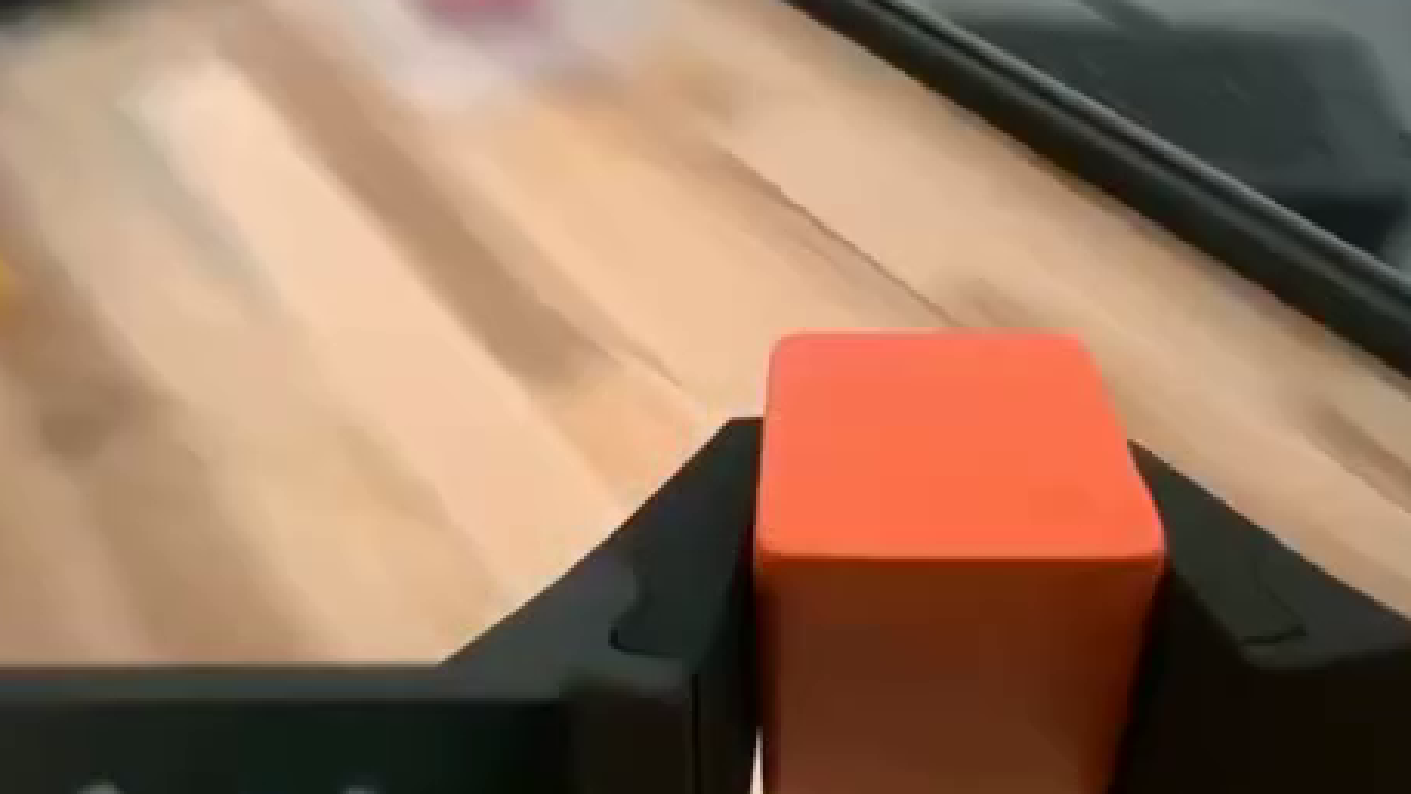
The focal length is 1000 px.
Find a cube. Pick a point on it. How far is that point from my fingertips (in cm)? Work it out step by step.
Where the fingertips would meet: at (890, 467), depth ~ 10.9 cm
Cube: at (958, 545), depth ~ 7.0 cm
Forward = object depth - fingertip depth = 7.0 - 10.9 = -3.9 cm
Right of the fingertips ~ 0.1 cm
Down from the fingertips ~ -0.1 cm
Total distance = sqrt(forward**2 + right**2 + down**2) = sqrt((-3.9)**2 + 0.1**2 + (-0.1)**2) = 3.9 cm
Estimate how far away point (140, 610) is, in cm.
28.4
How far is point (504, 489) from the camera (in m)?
0.311
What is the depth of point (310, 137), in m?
0.427
